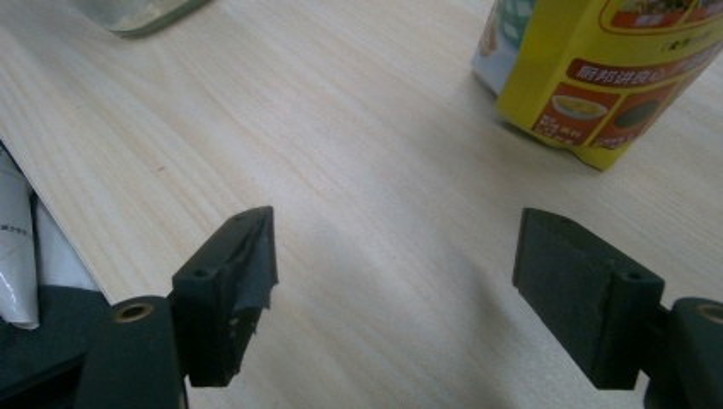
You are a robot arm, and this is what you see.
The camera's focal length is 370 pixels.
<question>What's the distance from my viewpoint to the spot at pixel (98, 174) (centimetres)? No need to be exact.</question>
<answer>14</answer>
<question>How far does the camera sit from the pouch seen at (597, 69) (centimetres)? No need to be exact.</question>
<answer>10</answer>
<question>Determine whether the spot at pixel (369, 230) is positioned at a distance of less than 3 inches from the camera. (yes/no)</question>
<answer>No.</answer>
